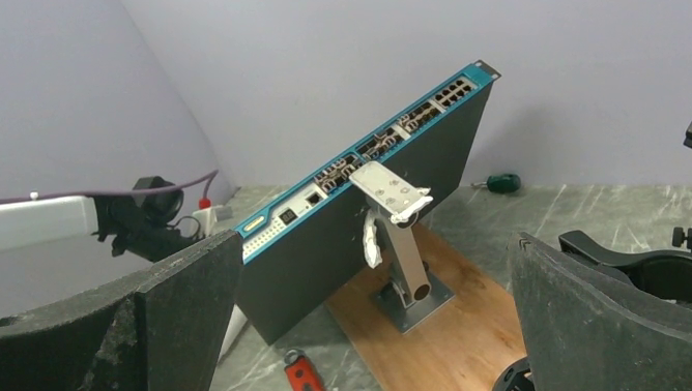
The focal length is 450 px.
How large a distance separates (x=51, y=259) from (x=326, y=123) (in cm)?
55.9

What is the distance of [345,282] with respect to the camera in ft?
2.492

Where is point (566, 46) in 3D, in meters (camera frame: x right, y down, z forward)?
(0.325, -0.221, 0.627)

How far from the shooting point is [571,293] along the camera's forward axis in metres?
0.091

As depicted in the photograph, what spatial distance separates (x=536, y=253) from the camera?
0.115m

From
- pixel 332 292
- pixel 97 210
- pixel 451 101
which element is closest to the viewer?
pixel 451 101

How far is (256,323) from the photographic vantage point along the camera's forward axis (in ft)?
2.021

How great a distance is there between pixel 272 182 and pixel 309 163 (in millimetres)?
149

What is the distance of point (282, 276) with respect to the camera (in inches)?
22.33

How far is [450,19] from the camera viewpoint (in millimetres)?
680

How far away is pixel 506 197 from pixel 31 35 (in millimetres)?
886

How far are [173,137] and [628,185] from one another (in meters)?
0.949

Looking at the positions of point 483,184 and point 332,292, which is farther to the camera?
point 483,184

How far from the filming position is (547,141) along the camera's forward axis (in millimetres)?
739

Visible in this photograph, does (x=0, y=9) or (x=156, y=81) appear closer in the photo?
(x=0, y=9)

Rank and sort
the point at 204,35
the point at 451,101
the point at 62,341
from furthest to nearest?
the point at 204,35 → the point at 451,101 → the point at 62,341

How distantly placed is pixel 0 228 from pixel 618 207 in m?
0.842

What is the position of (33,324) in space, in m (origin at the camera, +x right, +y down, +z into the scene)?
(-0.050, 0.021, 0.077)

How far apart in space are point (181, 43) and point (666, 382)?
3.437 feet

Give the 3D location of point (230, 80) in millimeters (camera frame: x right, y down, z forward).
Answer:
(-243, -246, 976)

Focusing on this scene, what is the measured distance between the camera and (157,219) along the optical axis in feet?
2.390

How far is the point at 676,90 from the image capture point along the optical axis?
23.49 inches

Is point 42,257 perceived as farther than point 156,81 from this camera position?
No
